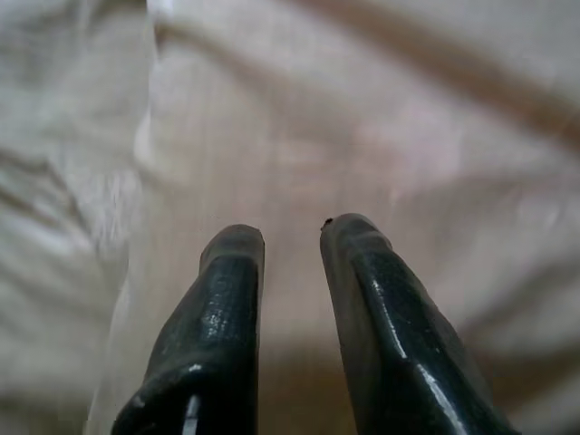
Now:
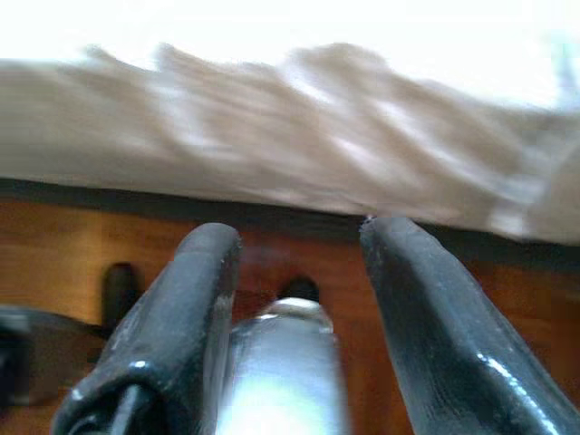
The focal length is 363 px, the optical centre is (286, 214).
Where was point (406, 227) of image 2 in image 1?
on the gripper
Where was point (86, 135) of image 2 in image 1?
out of view
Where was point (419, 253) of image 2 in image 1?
on the gripper
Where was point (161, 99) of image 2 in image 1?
out of view
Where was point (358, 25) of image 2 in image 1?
out of view
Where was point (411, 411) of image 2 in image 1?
on the gripper
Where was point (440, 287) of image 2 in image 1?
on the gripper
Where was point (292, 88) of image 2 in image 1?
out of view
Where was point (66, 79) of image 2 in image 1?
out of view
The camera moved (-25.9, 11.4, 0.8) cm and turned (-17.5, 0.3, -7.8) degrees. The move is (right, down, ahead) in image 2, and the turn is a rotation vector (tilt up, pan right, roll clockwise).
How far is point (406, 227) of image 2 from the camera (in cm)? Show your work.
Match in image 1: it moves with the camera, so can't triangulate
Estimated depth ≈ 8.7 cm
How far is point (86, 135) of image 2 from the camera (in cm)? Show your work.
Match in image 1: out of view, so can't triangulate
Estimated depth ≈ 30.3 cm
